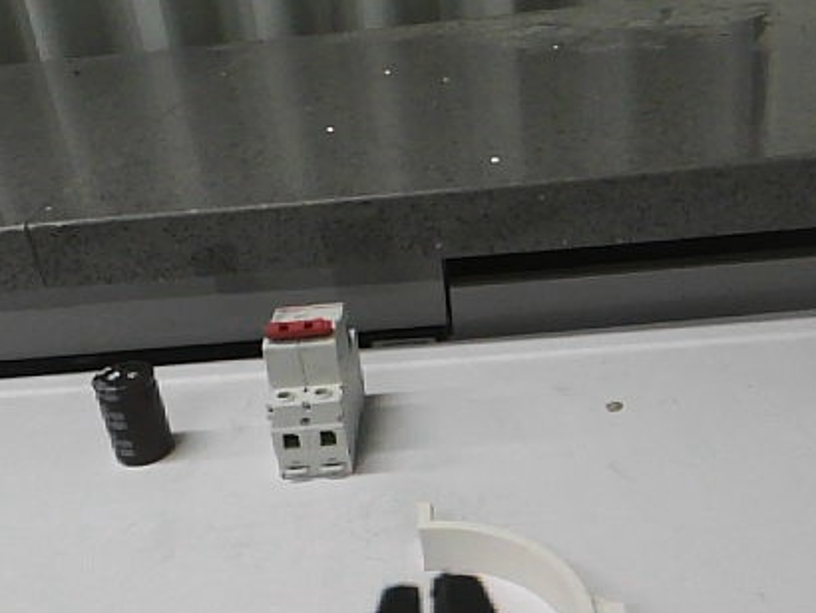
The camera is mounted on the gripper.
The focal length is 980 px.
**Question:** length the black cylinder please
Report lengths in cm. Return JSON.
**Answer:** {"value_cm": 5.2}

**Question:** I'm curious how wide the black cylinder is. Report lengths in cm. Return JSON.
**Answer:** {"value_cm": 3.0}

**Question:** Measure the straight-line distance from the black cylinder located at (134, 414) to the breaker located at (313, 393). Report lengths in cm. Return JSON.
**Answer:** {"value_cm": 9.7}

